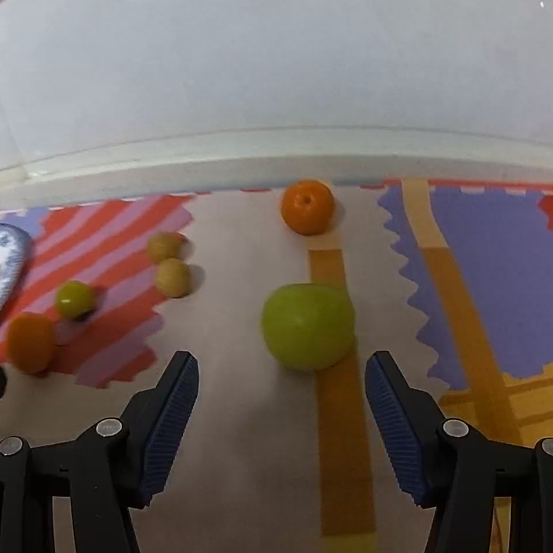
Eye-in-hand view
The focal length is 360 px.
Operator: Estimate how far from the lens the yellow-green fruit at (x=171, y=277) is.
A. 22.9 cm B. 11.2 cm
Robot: A
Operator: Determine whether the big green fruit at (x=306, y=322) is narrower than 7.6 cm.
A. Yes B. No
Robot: A
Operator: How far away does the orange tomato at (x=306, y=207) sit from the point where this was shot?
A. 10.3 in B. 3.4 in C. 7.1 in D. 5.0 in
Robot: A
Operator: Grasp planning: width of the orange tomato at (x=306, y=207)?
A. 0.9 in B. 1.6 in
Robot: B
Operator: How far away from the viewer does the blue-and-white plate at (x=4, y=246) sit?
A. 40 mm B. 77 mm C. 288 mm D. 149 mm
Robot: C
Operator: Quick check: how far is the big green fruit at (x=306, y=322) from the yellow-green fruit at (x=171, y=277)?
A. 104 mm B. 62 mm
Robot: A
